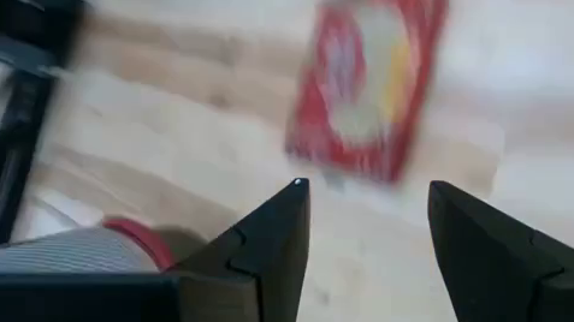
<question>left/right + up/down from the tool axis to the red popcorn packet at 383,11
I need it in inches.</question>
<answer>Right: 1.2 in, then up: 1.3 in</answer>
